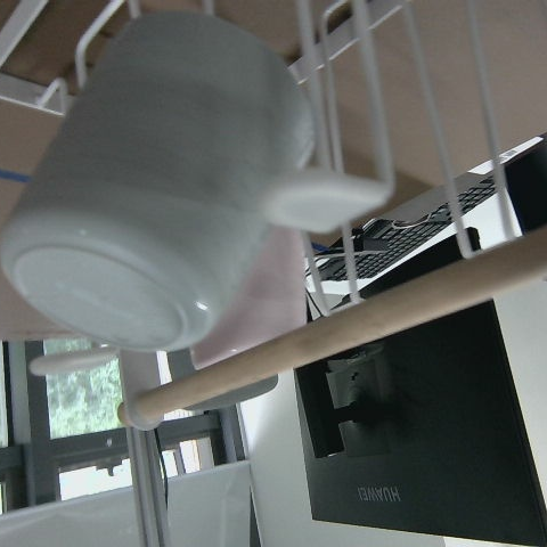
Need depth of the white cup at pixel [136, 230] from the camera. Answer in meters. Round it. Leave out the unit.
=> 0.12
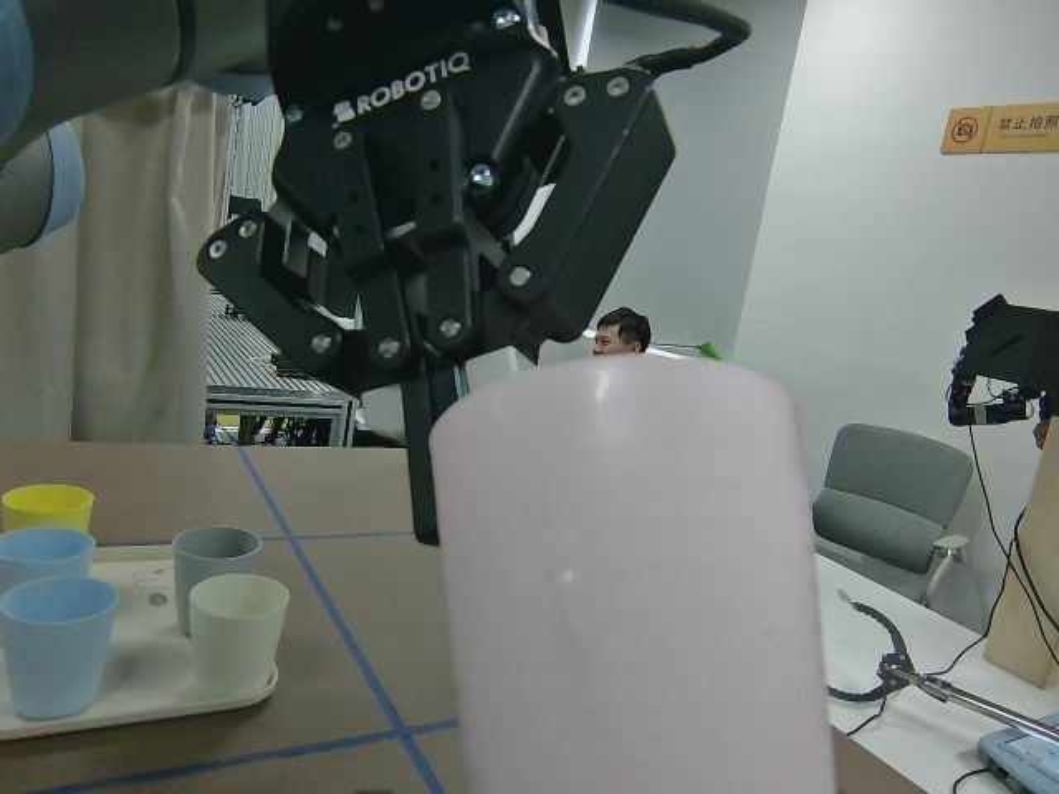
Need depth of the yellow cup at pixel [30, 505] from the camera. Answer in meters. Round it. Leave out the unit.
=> 0.75
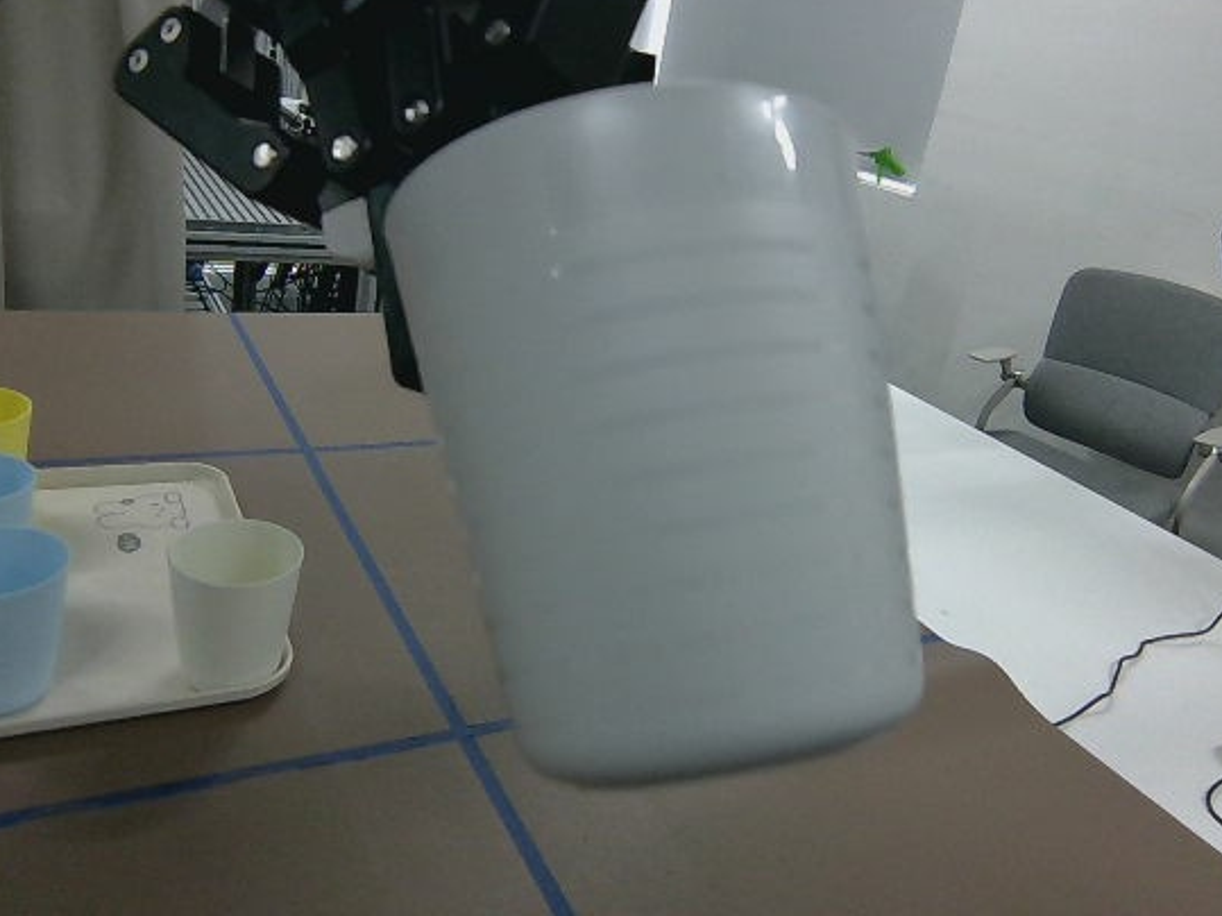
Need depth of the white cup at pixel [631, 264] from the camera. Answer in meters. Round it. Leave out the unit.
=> 0.17
